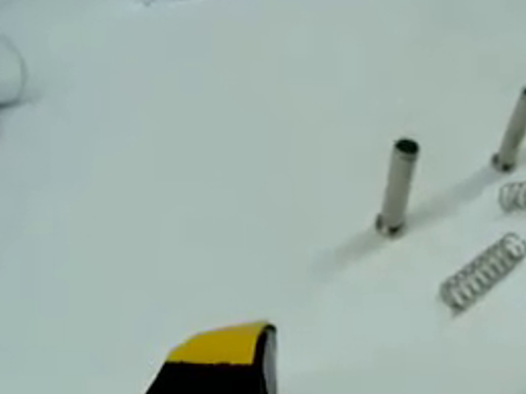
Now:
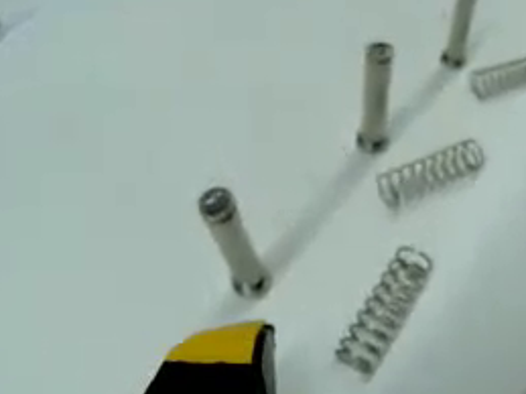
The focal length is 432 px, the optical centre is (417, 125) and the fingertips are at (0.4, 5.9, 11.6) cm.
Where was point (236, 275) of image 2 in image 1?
[383, 214]
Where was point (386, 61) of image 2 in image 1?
out of view
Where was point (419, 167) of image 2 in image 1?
out of view
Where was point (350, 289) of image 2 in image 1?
[460, 253]
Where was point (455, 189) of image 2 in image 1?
out of view
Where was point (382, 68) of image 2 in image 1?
out of view
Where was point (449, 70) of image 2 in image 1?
out of view
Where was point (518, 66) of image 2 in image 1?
out of view
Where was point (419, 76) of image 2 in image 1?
out of view
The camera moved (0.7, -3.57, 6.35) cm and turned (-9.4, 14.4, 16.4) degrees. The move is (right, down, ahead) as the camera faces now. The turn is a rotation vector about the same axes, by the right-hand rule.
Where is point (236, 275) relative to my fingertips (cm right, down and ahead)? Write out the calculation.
Same point in image 1: (383, 214)
Lens distortion: too large to triangulate
Depth ≈ 14.0 cm
Right of the camera ≈ -6.5 cm
Down from the camera ≈ 5.4 cm
From the fingertips = (right, down, depth) - fingertips = (-6.5, 5.4, 14.0) - (0.4, 5.9, 11.6) = (-6.9, -0.5, 2.4) cm
Between the fingers? no
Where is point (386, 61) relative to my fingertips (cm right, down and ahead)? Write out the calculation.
Same point in image 1: out of view, so can't triangulate
Depth ≈ 17.6 cm
Right of the camera = (x - centre x) × depth / focal length = (386 - 417) × 17.6 / 432 = -1.3 cm
Down from the camera = (y - centre y) × depth / focal length = (61 - 125) × 17.6 / 432 = -2.6 cm
From the fingertips = (right, down, depth) - fingertips = (-1.3, -2.6, 17.6) - (0.4, 5.9, 11.6) = (-1.7, -8.5, 6.0) cm
Between the fingers? no
